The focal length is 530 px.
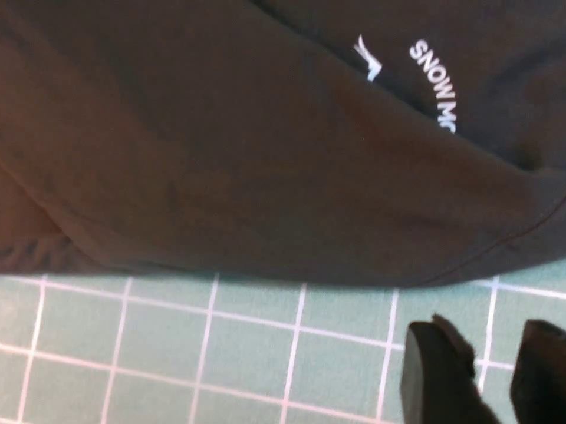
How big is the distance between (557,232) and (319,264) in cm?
12.0

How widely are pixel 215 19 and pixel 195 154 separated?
0.078 meters

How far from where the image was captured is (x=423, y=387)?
0.088 metres

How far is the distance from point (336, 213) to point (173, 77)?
0.398 feet

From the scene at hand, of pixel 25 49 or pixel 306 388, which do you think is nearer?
pixel 306 388

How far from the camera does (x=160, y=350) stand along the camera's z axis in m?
0.290

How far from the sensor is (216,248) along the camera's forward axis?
291 mm

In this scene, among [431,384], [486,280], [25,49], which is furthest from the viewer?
[25,49]

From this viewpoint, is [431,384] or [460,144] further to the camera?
[460,144]

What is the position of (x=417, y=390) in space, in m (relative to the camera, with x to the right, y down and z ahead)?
(0.022, 0.030, 0.088)

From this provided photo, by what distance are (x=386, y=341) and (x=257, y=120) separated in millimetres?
137

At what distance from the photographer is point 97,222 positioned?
300 millimetres

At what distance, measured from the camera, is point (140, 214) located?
29.9cm

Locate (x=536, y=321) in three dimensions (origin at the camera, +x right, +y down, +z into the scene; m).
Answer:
(0.126, 0.055, 0.267)

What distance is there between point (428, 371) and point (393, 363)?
0.192 metres

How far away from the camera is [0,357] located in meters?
0.302

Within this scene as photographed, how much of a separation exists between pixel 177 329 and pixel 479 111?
0.198 meters

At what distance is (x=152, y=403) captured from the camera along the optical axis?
28.8 centimetres

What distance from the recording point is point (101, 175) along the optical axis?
0.304 metres

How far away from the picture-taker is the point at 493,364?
26.9 cm

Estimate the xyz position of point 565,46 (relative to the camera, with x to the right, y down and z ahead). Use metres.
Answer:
(0.145, -0.085, 0.278)

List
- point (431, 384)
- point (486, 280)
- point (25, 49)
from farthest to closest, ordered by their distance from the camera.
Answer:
1. point (25, 49)
2. point (486, 280)
3. point (431, 384)
